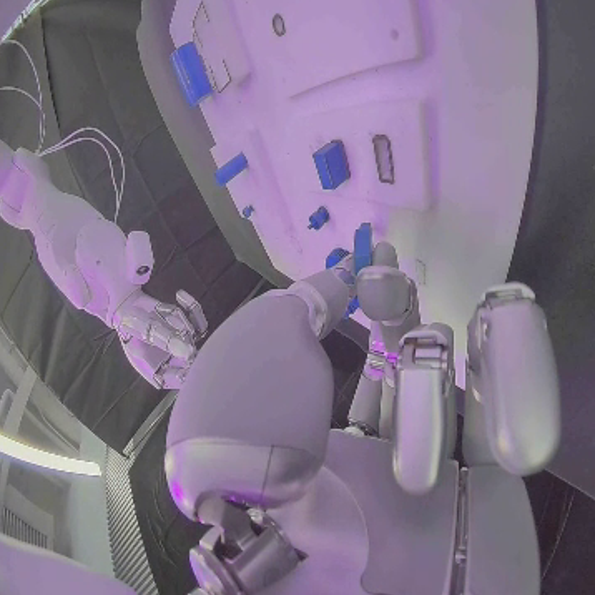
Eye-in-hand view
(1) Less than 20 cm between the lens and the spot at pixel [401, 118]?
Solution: yes
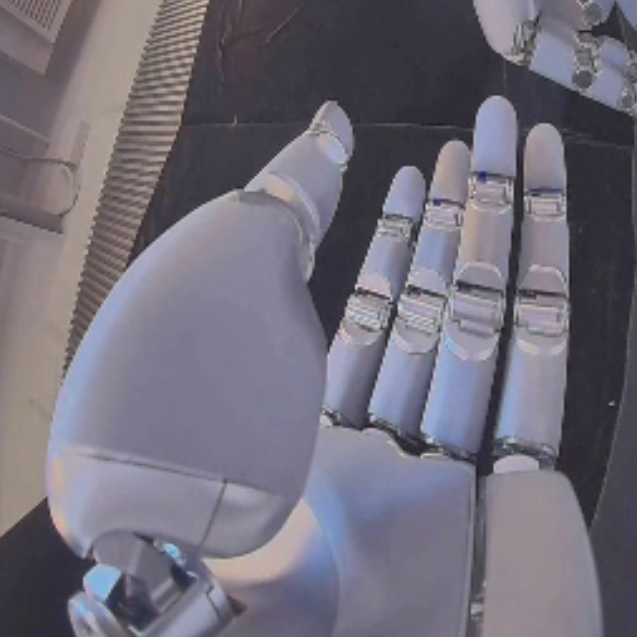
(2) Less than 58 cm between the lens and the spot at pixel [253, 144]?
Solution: no
